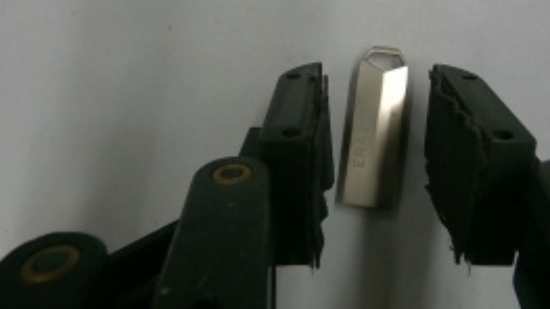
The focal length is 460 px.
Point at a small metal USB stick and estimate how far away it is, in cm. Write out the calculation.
Location: (373, 130)
Edge pixels: (366, 206), (385, 49)
Size in pixels = sqrt((385 - 366)^2 + (206 - 49)^2) = 158 px
Actual size: about 3.9 cm
Distance from the camera = focal length * actual size / size in pixels = 460 * 3.9 / 158 = 11.4 cm
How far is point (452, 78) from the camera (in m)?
0.088
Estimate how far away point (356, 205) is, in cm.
10.5
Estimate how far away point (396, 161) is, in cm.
10.7
